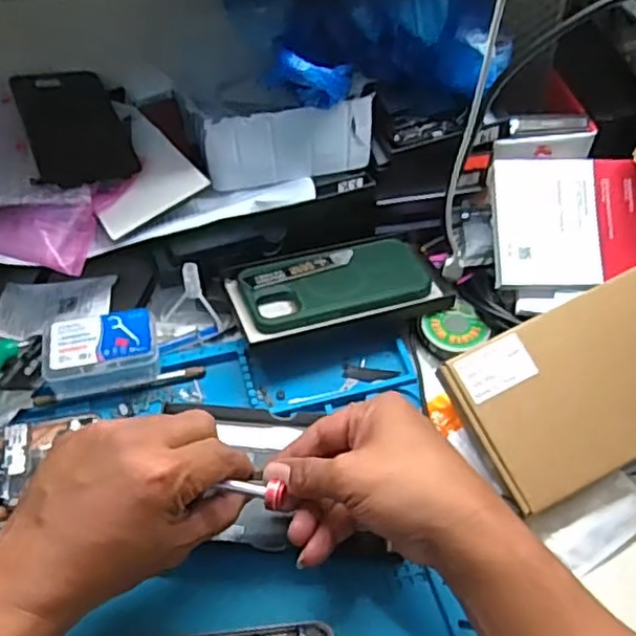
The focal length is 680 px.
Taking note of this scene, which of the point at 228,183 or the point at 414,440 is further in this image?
the point at 228,183

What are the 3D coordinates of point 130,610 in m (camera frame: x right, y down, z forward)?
(-0.117, 0.183, 0.410)

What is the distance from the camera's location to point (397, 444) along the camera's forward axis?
35.9 centimetres

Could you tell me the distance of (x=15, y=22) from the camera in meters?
0.579

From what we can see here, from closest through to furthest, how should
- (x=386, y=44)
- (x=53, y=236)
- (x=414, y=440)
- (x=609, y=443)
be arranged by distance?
1. (x=414, y=440)
2. (x=609, y=443)
3. (x=53, y=236)
4. (x=386, y=44)

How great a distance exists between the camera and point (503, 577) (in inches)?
12.52

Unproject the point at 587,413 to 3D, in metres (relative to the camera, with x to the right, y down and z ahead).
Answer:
(0.186, 0.067, 0.467)

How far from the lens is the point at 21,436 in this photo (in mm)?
471

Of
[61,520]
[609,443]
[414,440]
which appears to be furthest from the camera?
[609,443]

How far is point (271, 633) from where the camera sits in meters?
0.401

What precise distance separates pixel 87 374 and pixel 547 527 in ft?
1.127

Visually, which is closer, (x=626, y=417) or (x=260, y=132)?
(x=626, y=417)

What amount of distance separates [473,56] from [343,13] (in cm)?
11.0

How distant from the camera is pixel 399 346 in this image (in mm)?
545

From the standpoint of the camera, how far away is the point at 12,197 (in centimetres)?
50.2

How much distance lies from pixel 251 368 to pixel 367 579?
18.8 centimetres

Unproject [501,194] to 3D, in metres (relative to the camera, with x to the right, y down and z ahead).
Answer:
(0.142, -0.094, 0.536)

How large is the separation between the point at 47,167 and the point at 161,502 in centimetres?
31.2

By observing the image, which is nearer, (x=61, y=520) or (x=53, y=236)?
(x=61, y=520)

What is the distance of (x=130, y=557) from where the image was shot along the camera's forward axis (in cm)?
32.1

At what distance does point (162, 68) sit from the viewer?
0.629 meters

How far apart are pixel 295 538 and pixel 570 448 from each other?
0.200 m

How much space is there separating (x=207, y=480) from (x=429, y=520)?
11.6cm
